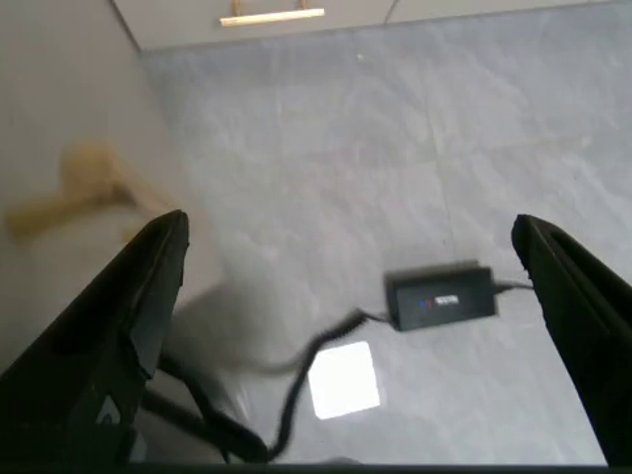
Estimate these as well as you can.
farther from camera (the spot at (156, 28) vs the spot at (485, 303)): The spot at (485, 303).
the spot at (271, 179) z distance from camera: 843 millimeters.
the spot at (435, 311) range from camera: 912 millimeters.
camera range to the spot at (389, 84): 869 millimeters.
